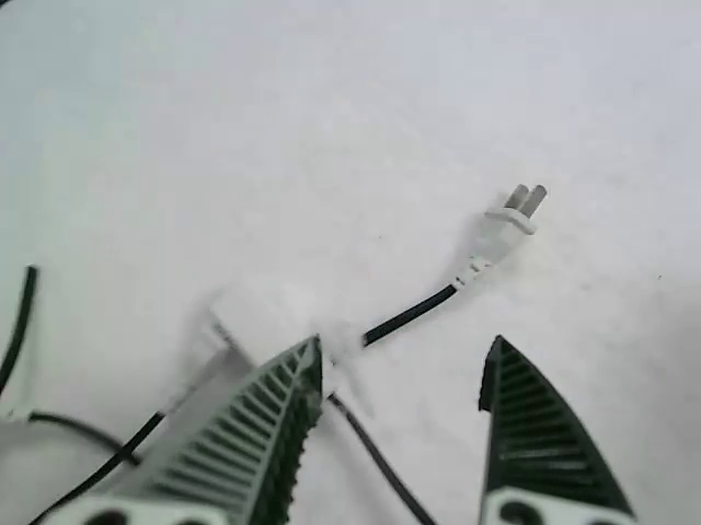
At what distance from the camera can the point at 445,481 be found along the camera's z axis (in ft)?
0.618

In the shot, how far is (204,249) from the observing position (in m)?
0.223

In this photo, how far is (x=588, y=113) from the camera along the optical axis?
0.205m

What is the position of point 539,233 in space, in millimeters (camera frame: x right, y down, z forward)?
(81, -9, 203)

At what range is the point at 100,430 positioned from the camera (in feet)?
0.714

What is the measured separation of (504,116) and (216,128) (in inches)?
4.94

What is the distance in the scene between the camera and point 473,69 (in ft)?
0.696

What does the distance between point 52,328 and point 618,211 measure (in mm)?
253

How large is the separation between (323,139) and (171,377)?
12.6 cm

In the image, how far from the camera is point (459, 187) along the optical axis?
210mm

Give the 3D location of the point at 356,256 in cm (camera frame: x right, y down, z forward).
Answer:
(0.7, 0.0, 21.0)

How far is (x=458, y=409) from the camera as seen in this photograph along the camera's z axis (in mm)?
194

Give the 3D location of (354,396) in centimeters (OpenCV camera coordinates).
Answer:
(0.6, 5.6, 19.9)

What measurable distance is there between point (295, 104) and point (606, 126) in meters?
0.130

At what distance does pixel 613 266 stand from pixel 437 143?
86 mm

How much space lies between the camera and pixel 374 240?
0.690 feet

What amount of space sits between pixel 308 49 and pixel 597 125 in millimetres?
126

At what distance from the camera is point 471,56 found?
0.696 ft
